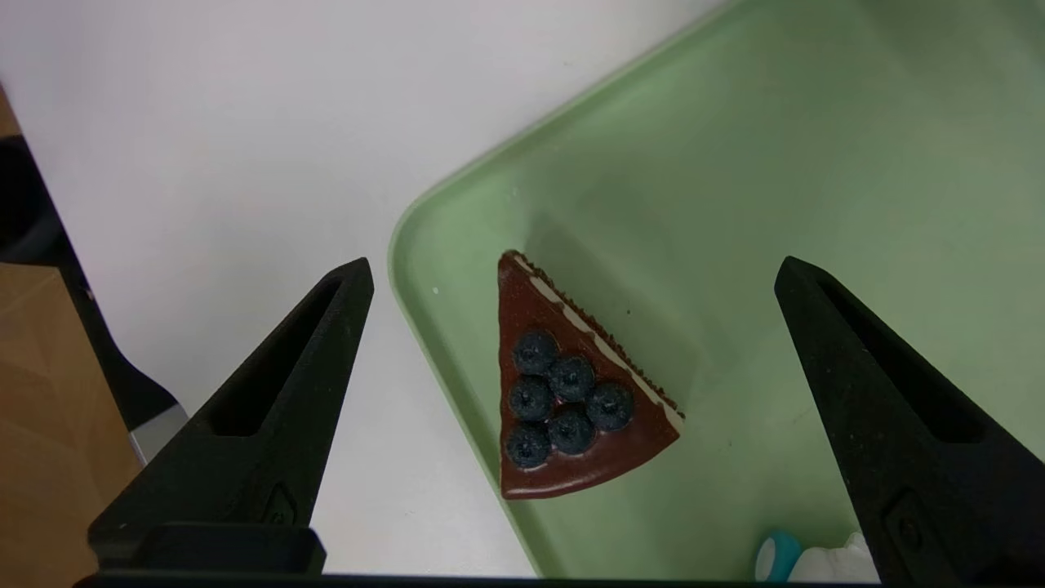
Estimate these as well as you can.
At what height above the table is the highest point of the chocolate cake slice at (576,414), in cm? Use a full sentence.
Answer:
Measured up from the table, the highest point of the chocolate cake slice at (576,414) is at 5.4 centimetres.
